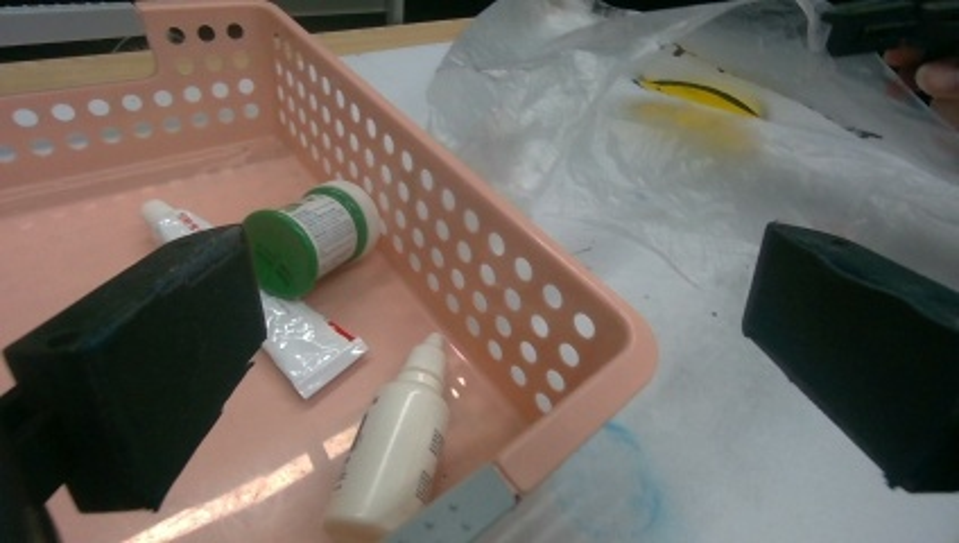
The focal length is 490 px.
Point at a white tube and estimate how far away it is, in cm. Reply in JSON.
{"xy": [310, 347], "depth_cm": 20.5}
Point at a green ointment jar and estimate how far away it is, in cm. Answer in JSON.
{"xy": [310, 236], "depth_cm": 20.1}
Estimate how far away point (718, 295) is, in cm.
28.5
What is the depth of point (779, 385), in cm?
24.6
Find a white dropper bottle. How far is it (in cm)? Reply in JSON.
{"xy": [381, 492], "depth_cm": 15.0}
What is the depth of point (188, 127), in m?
0.285
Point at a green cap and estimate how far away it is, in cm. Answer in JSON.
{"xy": [281, 243], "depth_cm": 20.2}
